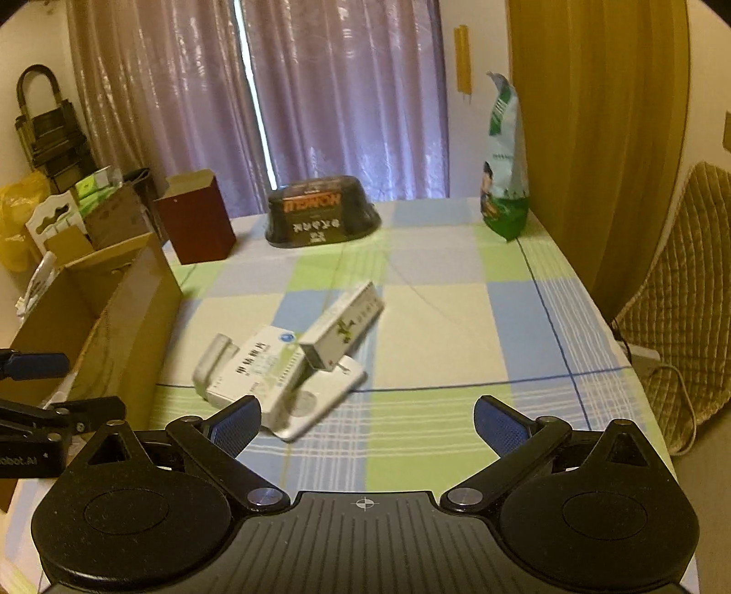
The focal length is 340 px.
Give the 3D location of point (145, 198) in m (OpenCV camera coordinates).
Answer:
(-1.196, -0.646, 1.514)

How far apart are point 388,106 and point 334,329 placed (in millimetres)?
1268

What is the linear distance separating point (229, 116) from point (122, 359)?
4.667 ft

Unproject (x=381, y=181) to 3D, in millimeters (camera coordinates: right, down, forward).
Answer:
(78, -624, 1492)

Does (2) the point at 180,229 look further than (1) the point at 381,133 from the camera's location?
No

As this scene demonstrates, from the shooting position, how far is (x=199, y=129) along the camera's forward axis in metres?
1.31

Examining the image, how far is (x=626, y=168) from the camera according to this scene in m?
0.57

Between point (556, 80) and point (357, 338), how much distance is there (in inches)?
24.82

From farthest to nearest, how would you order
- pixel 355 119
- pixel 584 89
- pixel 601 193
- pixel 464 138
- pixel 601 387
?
pixel 355 119, pixel 464 138, pixel 601 193, pixel 584 89, pixel 601 387

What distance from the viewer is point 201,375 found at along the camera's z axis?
320 millimetres

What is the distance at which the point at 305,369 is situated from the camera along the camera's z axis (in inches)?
14.61

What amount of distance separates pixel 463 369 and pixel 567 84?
61.2 centimetres

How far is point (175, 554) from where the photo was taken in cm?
3.7

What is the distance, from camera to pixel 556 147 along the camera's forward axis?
0.57 metres

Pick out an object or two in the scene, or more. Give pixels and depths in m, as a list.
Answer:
- narrow box (343, 327): 0.377 m

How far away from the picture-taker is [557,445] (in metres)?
0.07

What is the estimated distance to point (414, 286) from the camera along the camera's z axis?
47.1 centimetres

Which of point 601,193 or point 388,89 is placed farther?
point 388,89
